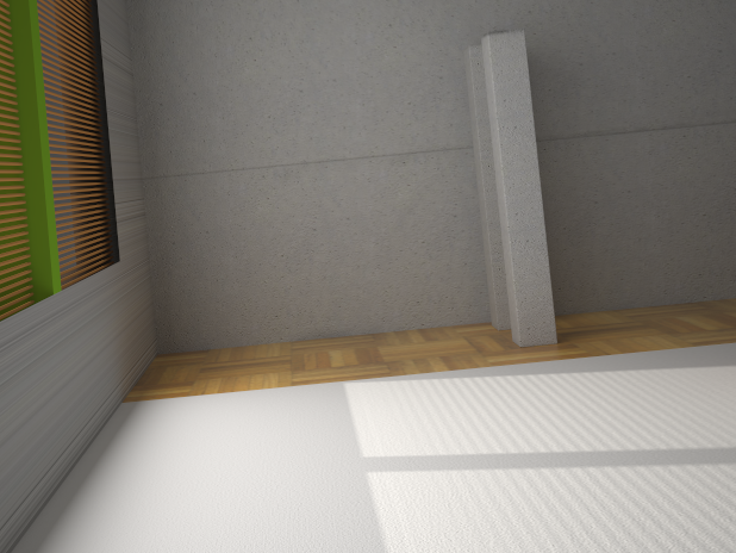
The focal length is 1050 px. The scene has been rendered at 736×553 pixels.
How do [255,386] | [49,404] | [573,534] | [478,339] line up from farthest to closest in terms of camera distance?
1. [478,339]
2. [255,386]
3. [49,404]
4. [573,534]

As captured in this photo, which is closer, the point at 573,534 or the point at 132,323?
the point at 573,534

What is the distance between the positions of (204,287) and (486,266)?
5.70 ft

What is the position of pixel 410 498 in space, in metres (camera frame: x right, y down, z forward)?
(0.13, 0.67, 3.38)

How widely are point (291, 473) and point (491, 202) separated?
2.93 meters

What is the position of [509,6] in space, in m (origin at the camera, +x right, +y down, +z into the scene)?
(0.89, -1.69, 6.52)

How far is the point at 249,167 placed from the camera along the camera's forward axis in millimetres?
6502

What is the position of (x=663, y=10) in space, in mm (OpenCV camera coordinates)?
(1866, -1672, 6600)

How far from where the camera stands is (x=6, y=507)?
10.4 feet

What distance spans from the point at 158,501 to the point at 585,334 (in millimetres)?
3097

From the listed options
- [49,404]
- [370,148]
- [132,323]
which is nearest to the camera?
[49,404]

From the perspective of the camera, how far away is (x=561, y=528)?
303 centimetres

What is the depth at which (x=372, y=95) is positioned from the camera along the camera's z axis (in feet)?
21.4

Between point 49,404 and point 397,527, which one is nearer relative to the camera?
point 397,527

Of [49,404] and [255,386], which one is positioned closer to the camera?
[49,404]

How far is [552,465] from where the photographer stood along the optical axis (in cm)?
361

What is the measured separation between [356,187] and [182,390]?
1.84 metres

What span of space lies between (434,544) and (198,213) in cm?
389

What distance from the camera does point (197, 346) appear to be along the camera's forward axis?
6.59m

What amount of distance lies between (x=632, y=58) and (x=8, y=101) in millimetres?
4215

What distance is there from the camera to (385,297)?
6.64m

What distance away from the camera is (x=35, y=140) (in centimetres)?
385

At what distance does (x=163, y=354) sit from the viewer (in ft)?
21.5
